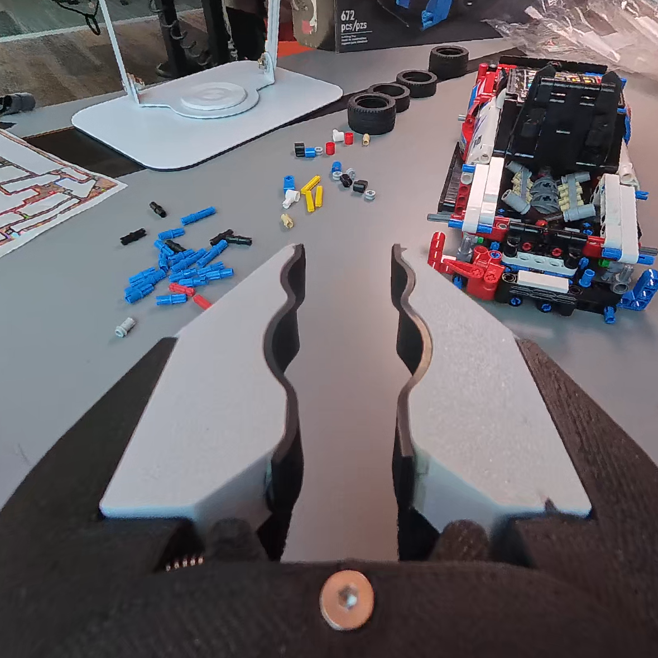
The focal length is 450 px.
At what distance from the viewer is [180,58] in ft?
5.54

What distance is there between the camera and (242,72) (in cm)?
48.1

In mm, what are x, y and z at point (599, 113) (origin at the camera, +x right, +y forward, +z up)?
(153, 236, 122)

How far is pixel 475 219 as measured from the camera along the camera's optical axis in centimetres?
24.1

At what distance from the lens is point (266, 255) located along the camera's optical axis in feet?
0.92

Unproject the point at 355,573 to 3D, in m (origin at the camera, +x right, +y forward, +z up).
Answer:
(0.003, 0.055, -0.028)

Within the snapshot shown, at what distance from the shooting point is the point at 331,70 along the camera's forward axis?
0.50 m

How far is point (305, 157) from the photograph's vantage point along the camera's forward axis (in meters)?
0.36

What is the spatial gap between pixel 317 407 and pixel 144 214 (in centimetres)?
19.7

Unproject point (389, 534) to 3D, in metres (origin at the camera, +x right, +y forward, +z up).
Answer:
(0.023, 0.171, -0.074)

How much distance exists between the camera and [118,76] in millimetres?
2423

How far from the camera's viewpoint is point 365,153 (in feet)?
1.20

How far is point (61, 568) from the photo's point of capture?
0.200 feet

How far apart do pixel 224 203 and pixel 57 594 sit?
0.952 ft
